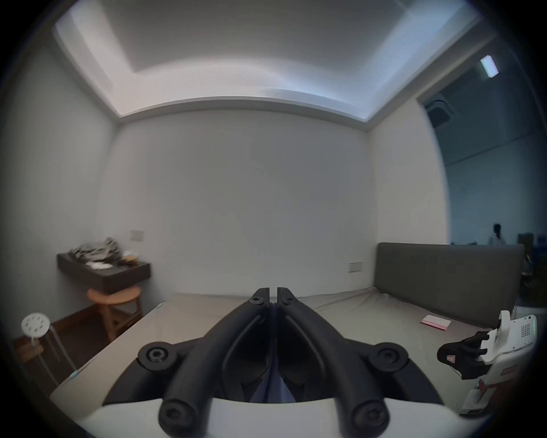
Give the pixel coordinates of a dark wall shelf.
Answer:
(104,273)

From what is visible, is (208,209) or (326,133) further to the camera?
(326,133)

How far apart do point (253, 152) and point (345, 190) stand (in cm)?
97.8

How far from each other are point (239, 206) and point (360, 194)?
123.9 cm

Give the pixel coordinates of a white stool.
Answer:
(35,324)

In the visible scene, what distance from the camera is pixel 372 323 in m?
0.793

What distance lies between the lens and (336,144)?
155.5 centimetres

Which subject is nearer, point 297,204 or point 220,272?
point 220,272

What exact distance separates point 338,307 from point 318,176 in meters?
1.188

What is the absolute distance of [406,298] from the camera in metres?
0.969

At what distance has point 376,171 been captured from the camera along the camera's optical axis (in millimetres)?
1565

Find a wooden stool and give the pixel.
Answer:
[115, 308]

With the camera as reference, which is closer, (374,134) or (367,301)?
(367,301)

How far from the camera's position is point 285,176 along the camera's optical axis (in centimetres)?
144.7

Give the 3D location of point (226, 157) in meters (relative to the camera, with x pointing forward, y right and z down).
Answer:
(1.387, -0.442, -0.573)

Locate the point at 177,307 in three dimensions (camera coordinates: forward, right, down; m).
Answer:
(0.955, -0.721, 0.657)

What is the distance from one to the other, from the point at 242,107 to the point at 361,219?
5.635 feet

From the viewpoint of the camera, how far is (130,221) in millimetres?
1202

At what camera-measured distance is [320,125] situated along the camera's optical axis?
5.084 ft

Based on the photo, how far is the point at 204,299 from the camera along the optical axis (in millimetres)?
1178
